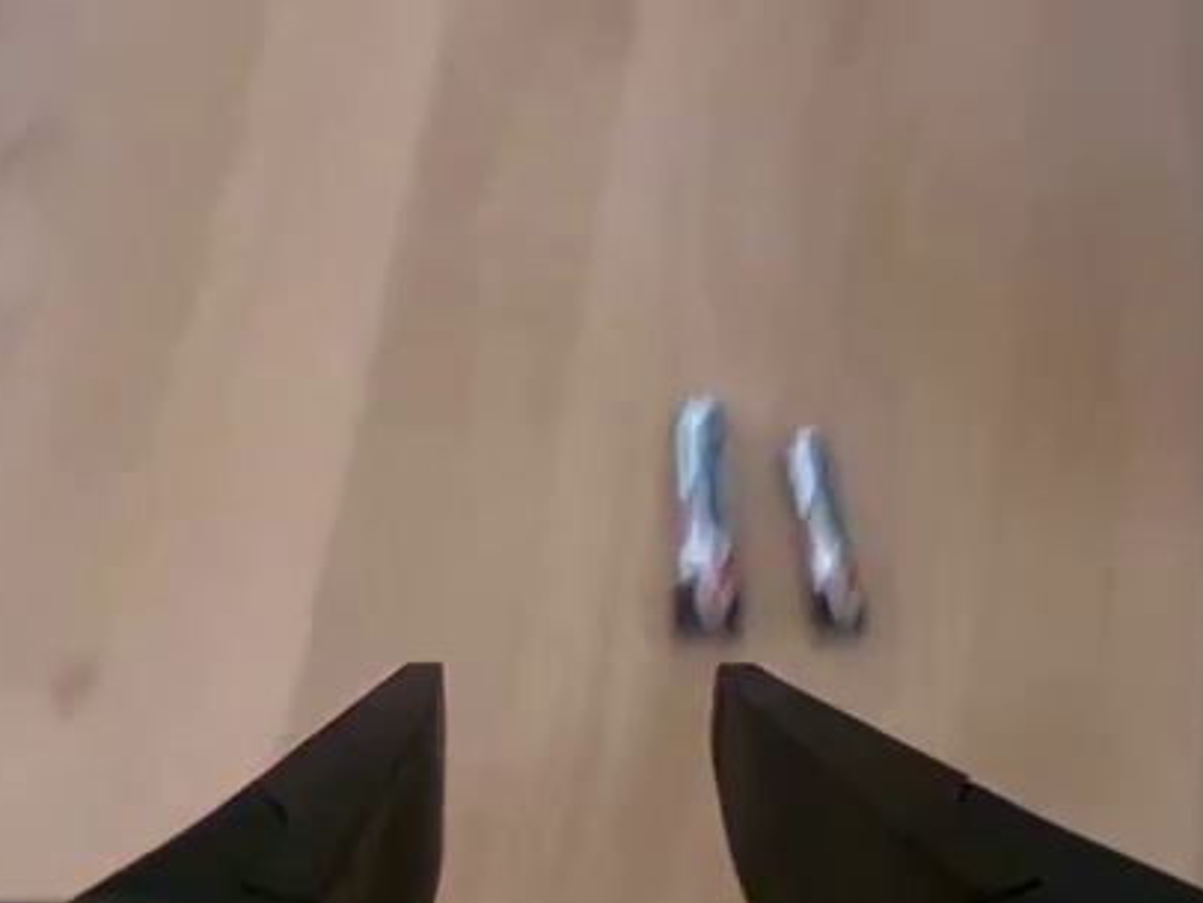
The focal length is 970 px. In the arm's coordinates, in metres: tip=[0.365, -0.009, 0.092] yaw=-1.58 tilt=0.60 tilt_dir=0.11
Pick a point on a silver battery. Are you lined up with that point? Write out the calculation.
Silver battery: at (836, 589)
Spot straight below the gripper: (599, 745)
Gap right in the picture ≈ 0.053 m
Gap up in the picture ≈ 0.031 m
Picture right, in the arm's axes = (cos(yaw), sin(yaw)) = (cos(-1.58), sin(-1.58)) = (-0.009, -1.000)
Picture up, in the arm's axes = (-sin(yaw), cos(yaw)) = (1.000, -0.009)
Move = gap right × picture right + gap up × picture up = 0.053 × (-0.009, -1.000) + 0.031 × (1.000, -0.009) = (0.031, -0.053) m
Target = tip + move = (0.365, -0.009) + (0.031, -0.053) = (0.396, -0.062) m
Distance to move = √(0.031² + (-0.053)²) = 0.061 m
Lined up (within 0.02 m)? 0.061 ≥ 0.02, so no
